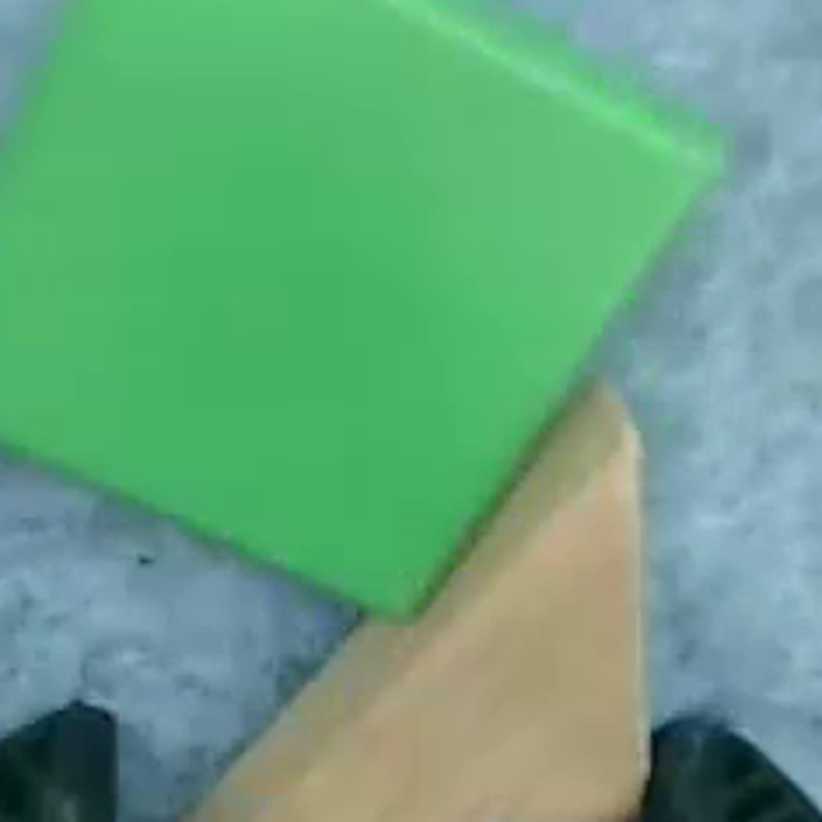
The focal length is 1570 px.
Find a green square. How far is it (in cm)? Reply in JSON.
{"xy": [320, 222], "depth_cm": 8.8}
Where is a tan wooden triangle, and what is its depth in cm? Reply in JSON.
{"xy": [466, 729], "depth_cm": 10.5}
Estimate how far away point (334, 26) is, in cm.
8.2
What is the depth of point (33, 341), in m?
0.092
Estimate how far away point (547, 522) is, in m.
0.097
